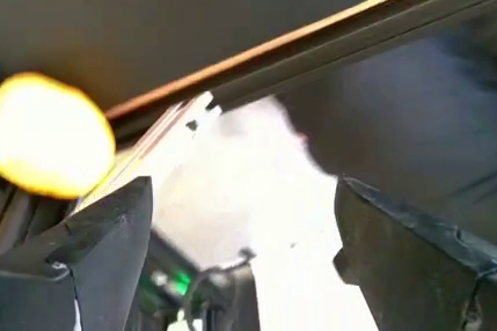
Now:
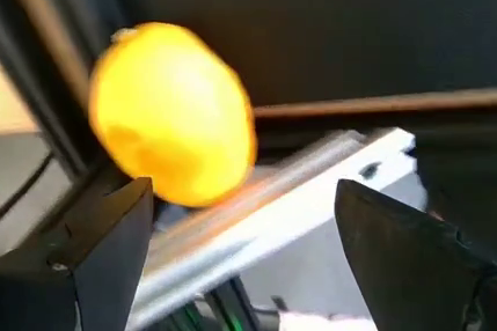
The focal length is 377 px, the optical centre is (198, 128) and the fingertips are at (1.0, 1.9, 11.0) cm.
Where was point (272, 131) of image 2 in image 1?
[128, 122]
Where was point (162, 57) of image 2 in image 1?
[22, 99]
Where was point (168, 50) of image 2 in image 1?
[24, 93]
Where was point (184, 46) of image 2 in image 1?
[36, 87]
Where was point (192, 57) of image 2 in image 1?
[44, 92]
